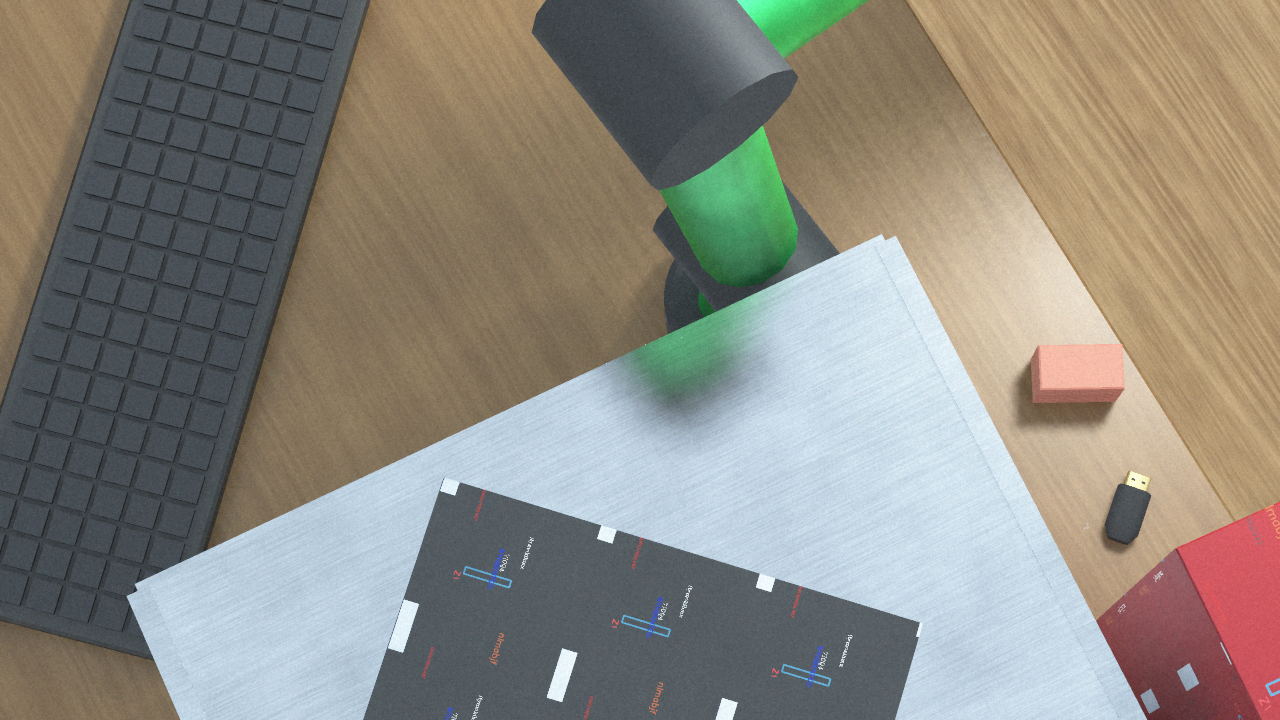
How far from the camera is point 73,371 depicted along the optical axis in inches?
57.85

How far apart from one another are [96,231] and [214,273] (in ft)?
0.234

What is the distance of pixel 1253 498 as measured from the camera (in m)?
2.202

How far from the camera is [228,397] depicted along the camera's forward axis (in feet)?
4.807

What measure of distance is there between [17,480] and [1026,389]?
1.801 ft

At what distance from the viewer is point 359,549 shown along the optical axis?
1191mm

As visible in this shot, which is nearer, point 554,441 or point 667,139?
point 667,139

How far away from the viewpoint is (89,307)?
147.7 cm

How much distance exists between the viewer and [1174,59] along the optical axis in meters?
2.289

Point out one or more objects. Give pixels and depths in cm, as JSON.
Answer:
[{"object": "plug", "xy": [1128, 508], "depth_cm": 144.7}, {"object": "block", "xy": [1077, 373], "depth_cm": 144.1}]

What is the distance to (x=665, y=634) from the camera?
45.89 inches

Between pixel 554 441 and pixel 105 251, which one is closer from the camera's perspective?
pixel 554 441

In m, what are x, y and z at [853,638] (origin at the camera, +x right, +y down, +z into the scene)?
(0.092, 0.120, 1.164)

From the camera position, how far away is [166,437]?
1460 millimetres

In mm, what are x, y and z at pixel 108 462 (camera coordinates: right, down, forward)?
(-287, 55, 1458)

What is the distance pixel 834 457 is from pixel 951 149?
36.0 cm

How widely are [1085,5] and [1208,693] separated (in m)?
1.210

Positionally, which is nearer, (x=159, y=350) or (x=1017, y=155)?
(x=159, y=350)
